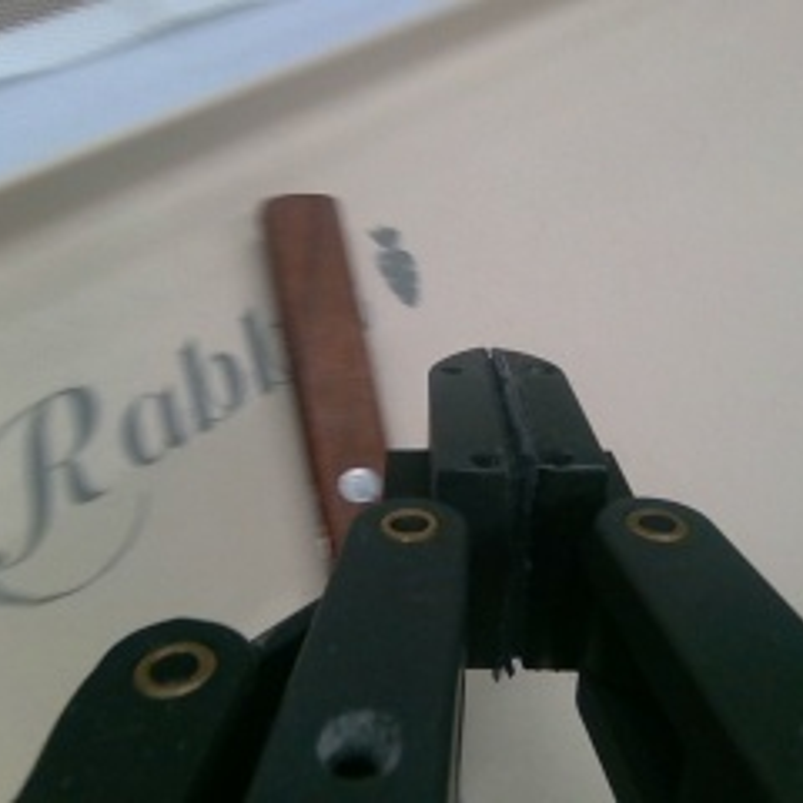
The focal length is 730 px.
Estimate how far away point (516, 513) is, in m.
0.080
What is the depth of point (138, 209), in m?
0.145
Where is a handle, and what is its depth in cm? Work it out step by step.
Location: (322, 336)
Opposite edges: (293, 379), (368, 364)
Span in pixels = √((368 − 293)² + (379 − 364)²) = 76 px
Actual span ≈ 1.4 cm
Distance = focal length × actual span ÷ span in pixels = 730 × 1.4 ÷ 76 = 13.4 cm
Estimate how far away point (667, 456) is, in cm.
15.2
